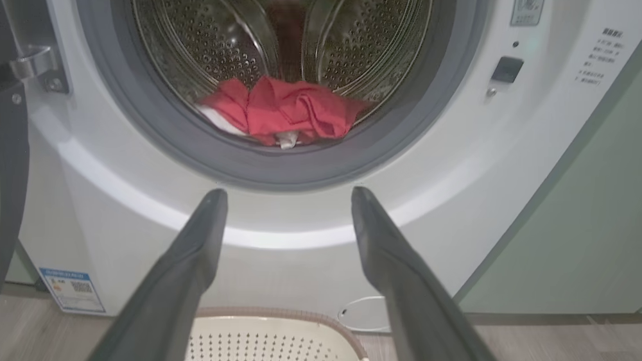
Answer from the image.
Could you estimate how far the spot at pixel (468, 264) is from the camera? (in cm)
45.9 cm.
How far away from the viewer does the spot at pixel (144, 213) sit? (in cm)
35.5 cm.
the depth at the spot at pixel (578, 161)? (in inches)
14.8 in.
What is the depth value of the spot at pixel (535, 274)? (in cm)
51.5 cm.
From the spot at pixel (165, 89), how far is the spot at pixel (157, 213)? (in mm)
145 mm.
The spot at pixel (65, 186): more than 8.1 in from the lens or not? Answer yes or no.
Yes.
